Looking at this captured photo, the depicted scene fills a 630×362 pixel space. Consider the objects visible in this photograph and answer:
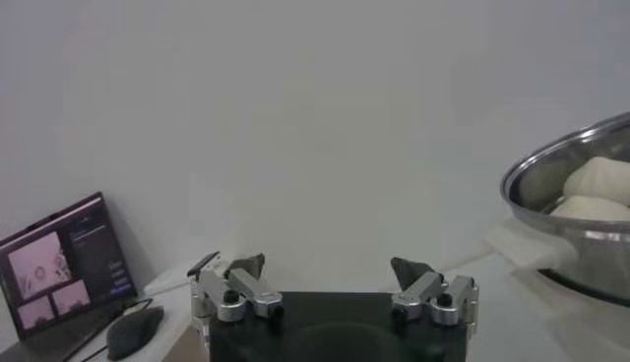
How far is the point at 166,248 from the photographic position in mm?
745

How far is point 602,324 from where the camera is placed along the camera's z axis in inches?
11.12

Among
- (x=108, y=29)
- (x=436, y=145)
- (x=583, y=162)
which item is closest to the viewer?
(x=583, y=162)

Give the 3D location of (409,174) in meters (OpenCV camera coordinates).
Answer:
(0.183, -0.015, 0.633)

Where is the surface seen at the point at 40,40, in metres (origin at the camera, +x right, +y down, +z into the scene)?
(-0.598, -0.307, 0.696)

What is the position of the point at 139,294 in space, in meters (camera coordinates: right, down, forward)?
(-0.398, 0.252, 0.721)

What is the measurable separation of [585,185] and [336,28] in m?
0.461

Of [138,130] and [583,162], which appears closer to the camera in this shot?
[583,162]

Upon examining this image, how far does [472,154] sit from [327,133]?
0.279m

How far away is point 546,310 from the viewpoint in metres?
0.304

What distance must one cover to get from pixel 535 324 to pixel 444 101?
383 millimetres

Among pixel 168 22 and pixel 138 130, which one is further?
pixel 138 130

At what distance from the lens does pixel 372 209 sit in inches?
25.84

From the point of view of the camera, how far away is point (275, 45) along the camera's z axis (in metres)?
0.624

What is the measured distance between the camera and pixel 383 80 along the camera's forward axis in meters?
0.606

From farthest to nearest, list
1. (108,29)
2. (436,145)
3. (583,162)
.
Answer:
(108,29) > (436,145) > (583,162)

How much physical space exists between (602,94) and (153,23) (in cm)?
84.2

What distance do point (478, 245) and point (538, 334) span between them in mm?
229

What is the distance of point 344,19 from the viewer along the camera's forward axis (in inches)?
23.40

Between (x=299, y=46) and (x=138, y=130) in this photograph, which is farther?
(x=138, y=130)

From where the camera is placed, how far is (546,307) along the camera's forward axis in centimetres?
30.6

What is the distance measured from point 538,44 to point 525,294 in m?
0.442

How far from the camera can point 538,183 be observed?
0.409 m
